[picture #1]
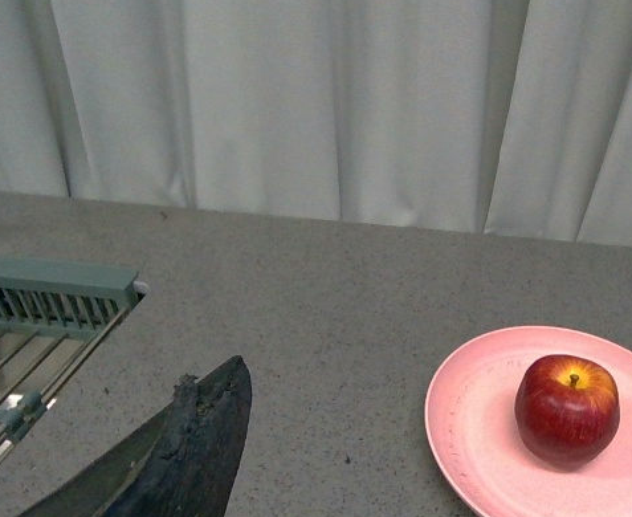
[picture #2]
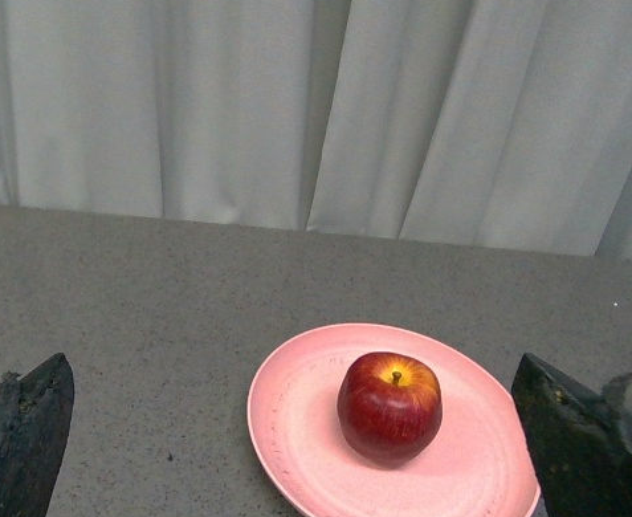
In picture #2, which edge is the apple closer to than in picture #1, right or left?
Left
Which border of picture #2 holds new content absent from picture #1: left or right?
Right
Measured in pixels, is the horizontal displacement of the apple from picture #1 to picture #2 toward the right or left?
Left
